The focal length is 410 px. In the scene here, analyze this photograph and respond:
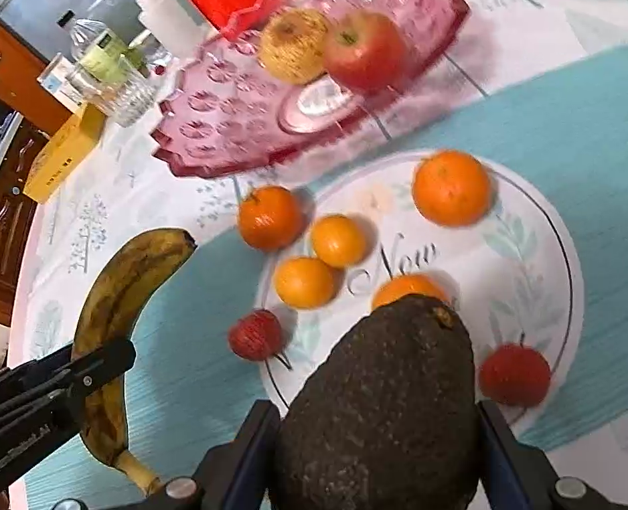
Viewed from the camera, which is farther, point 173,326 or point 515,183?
point 173,326

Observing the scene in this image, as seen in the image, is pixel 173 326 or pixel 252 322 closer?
pixel 252 322

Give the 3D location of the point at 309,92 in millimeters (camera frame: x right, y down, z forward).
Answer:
(-8, -150, 357)

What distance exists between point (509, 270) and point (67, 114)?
2.719 feet

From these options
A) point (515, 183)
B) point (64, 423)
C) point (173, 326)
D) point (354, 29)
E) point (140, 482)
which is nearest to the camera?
point (64, 423)

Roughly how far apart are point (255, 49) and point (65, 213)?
1.243 feet

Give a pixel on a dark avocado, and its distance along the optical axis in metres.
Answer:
[380,443], 0.083 metres

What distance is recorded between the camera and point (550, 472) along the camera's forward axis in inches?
2.71

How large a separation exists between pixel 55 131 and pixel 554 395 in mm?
954

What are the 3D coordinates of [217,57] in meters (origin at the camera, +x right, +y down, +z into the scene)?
(-0.105, -0.205, 0.383)

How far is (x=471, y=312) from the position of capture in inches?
8.18

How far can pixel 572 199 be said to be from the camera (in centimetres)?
20.6

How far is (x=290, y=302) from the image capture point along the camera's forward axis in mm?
243

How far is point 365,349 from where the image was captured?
0.106 metres

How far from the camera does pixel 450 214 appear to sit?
0.216m

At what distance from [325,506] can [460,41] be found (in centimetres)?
36.0

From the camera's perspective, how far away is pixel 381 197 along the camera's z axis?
270 mm

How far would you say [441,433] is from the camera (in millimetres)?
86

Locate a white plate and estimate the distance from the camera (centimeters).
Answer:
[534, 269], 20.0 centimeters
